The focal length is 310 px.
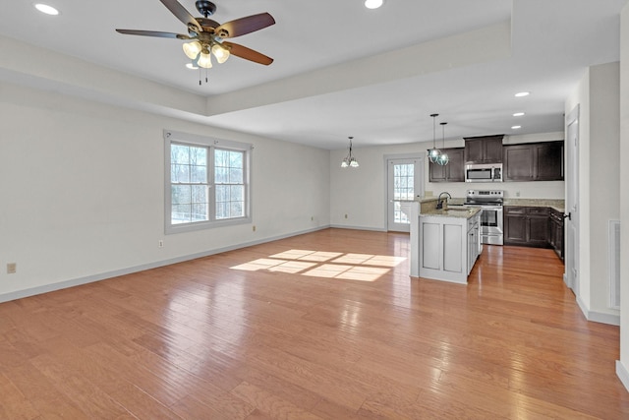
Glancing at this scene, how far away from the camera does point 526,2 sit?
6.89 ft

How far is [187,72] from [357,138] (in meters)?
4.40

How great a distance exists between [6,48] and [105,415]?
3.68 metres

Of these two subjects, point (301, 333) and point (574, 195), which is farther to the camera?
point (574, 195)

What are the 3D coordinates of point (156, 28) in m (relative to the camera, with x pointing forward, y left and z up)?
(2.95, 1.51, 1.74)

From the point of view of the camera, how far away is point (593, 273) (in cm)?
304

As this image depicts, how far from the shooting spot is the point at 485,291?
383cm

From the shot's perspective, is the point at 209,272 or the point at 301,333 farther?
the point at 209,272

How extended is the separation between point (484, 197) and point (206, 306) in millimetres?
6581

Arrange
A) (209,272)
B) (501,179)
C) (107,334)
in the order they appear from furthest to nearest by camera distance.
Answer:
(501,179), (209,272), (107,334)

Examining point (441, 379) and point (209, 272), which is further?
point (209, 272)

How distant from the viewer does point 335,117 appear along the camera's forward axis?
5.30 metres

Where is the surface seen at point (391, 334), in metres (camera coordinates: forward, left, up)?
(2.72, -0.68, -1.10)

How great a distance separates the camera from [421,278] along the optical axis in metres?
4.41

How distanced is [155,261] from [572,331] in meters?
5.49

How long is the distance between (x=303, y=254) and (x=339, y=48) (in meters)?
3.86

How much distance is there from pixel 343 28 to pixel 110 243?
4.29 metres

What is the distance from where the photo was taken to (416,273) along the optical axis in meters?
4.47

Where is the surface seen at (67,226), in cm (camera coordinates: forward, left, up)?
(410, 329, -22)

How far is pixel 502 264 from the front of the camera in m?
5.17

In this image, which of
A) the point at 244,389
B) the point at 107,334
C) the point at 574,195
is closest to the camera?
the point at 244,389

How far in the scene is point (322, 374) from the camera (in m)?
2.14

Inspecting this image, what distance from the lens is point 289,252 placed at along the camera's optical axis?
634 centimetres
